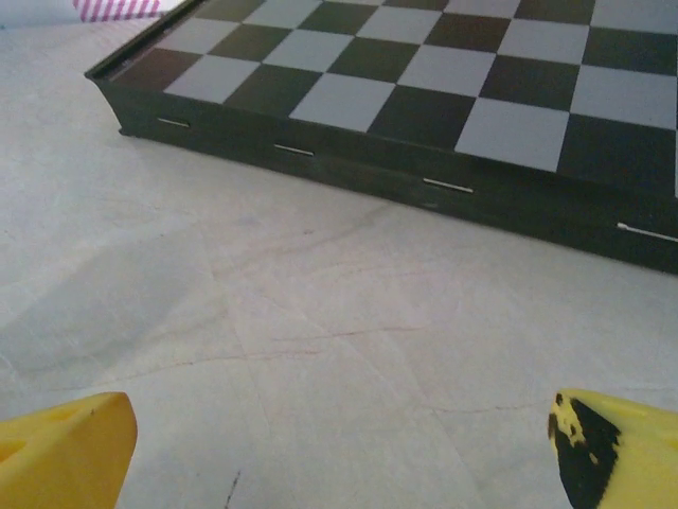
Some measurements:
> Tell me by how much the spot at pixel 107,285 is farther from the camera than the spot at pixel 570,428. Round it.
around 12 centimetres
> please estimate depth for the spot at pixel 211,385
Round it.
around 17 centimetres
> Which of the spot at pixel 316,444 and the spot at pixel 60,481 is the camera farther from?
the spot at pixel 316,444
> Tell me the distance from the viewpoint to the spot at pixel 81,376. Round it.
around 17 centimetres
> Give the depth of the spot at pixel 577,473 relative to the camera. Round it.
around 8 centimetres
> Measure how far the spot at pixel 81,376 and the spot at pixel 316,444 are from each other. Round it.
around 10 centimetres
